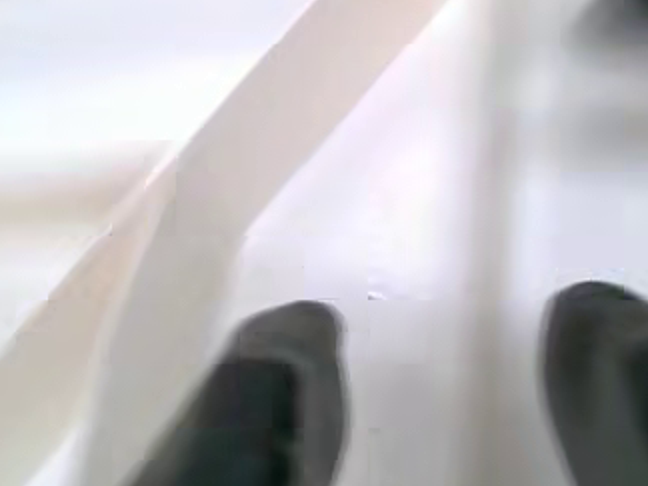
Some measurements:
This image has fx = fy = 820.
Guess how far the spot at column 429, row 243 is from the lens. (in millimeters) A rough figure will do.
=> 149 mm
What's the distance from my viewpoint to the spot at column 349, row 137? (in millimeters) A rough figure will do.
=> 162 mm
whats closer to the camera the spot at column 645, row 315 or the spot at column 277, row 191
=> the spot at column 645, row 315
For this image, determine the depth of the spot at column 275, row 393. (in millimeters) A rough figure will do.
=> 71 mm
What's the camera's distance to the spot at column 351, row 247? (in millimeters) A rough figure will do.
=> 152 mm
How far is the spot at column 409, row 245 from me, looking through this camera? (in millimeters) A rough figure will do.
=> 150 mm
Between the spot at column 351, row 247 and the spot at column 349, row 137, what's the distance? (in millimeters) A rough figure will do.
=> 24 mm
